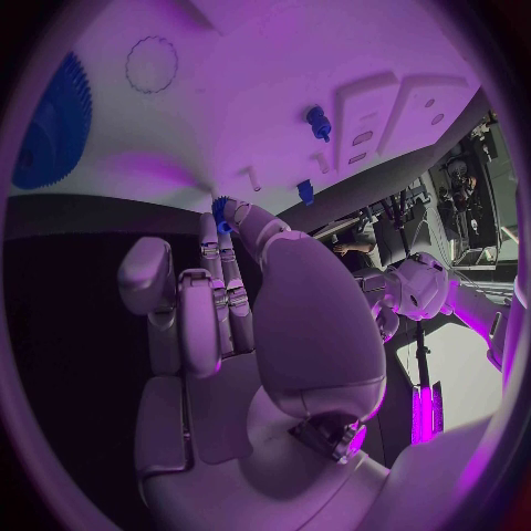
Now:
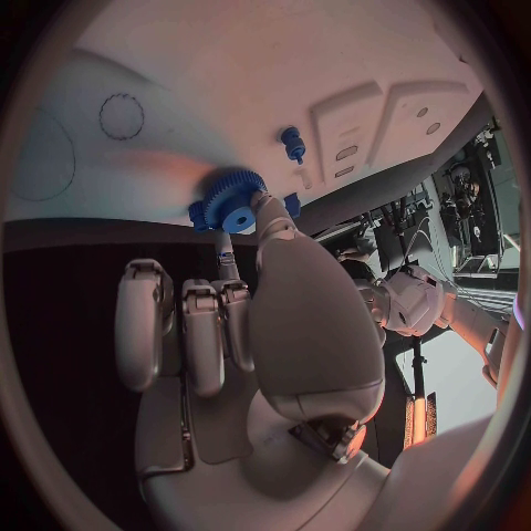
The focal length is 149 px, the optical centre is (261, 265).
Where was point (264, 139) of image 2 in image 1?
[292, 117]
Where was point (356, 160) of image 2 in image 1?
[369, 147]
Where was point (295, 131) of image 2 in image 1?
[321, 110]
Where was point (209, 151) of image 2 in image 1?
[237, 122]
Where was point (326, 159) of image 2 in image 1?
[344, 144]
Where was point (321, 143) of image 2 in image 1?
[343, 125]
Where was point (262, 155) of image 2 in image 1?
[286, 134]
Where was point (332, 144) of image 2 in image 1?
[352, 127]
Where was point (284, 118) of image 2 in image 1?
[312, 98]
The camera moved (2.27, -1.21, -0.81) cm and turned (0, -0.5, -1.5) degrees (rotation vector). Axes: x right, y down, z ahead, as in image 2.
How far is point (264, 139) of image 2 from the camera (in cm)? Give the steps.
In image 1: (292, 117)
Lens distortion: too large to triangulate
Depth by eye ≈ 9.5 cm
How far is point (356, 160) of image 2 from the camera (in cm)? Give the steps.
In image 1: (369, 147)
Lens distortion: too large to triangulate
Depth by eye ≈ 13.2 cm
